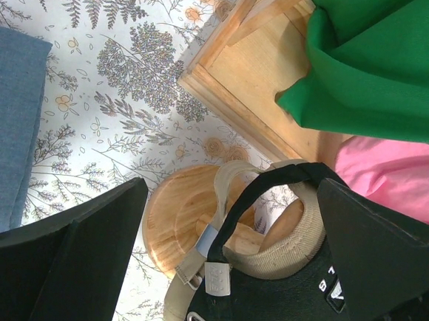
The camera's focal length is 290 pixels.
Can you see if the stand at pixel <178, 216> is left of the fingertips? yes
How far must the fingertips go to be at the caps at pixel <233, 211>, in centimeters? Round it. approx. 4 centimeters
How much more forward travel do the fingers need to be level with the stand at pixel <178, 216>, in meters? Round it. approx. 0.08 meters
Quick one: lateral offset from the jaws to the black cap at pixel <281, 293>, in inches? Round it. right by 1 inch
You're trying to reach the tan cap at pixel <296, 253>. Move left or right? right
